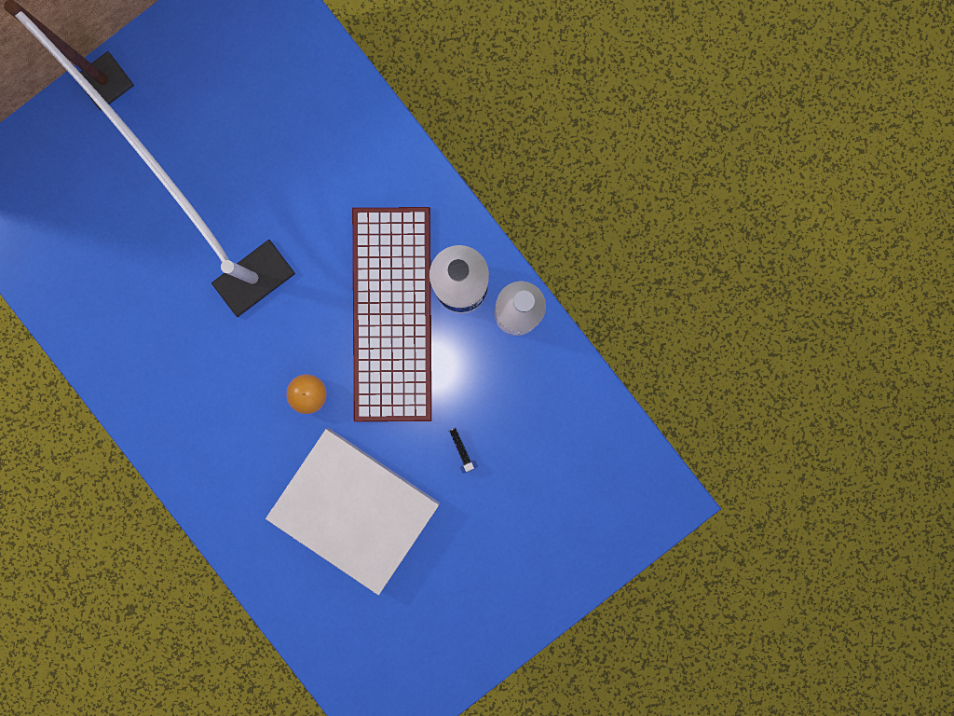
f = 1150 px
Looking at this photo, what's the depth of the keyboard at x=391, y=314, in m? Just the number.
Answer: 1.92
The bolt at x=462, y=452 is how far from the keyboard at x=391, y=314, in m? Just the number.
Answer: 0.26
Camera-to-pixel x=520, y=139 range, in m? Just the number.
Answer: 2.58
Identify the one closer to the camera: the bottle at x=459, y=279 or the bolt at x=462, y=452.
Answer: bottle
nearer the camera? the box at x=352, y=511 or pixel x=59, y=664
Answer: box at x=352, y=511
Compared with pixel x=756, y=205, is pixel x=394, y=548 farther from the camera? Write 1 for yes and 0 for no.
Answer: 0
